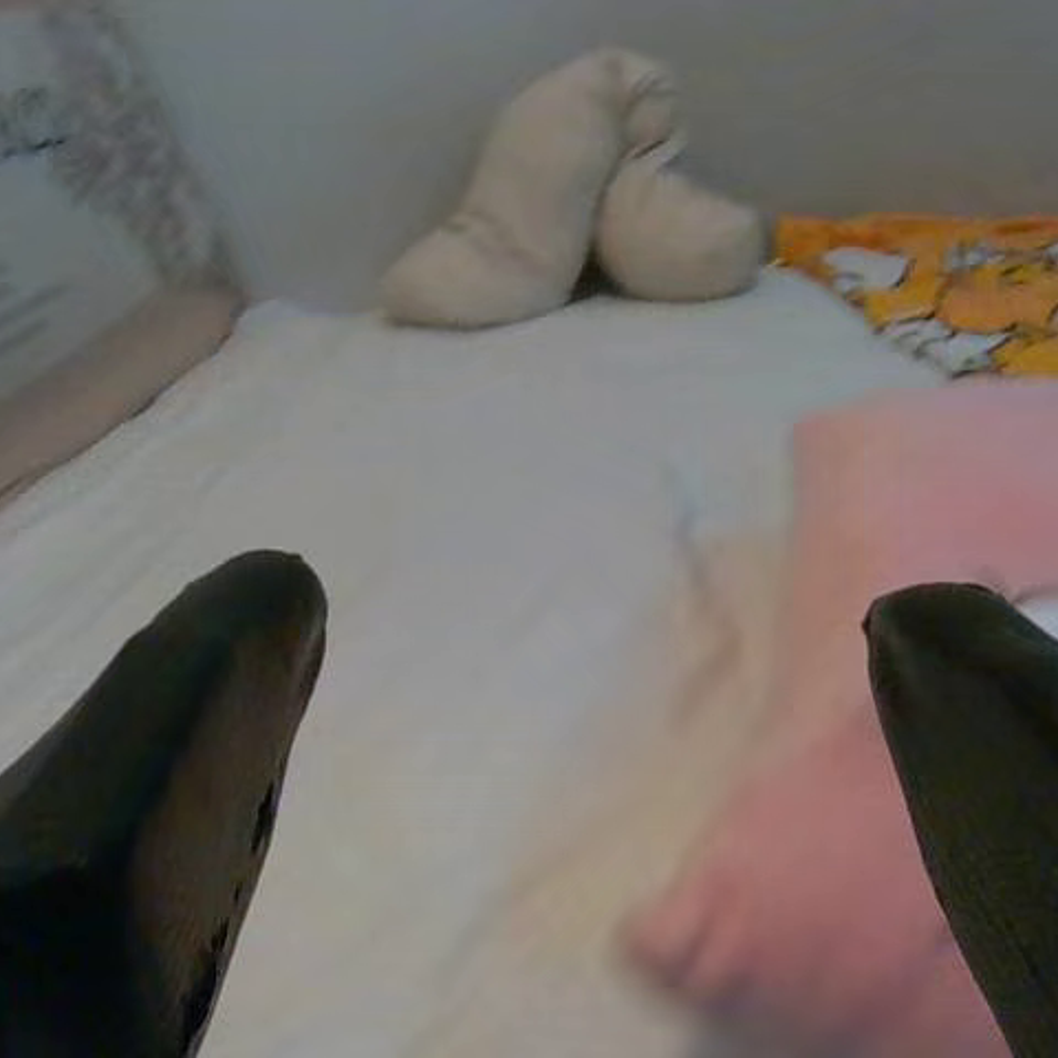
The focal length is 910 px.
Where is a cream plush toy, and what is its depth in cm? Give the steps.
Position in the image: (571, 177)
Edge pixels: (547, 76), (573, 284)
Size in pixels = √((573 − 547)² + (284 − 76)²) = 210 px
True size ≈ 23.9 cm
Depth = focal length × true size / size in pixels = 910 × 23.9 / 210 = 103.6 cm
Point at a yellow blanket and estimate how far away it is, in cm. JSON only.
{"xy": [1032, 296], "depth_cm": 91.8}
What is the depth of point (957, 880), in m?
0.085
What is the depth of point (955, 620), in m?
0.091
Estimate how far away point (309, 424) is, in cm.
82.2
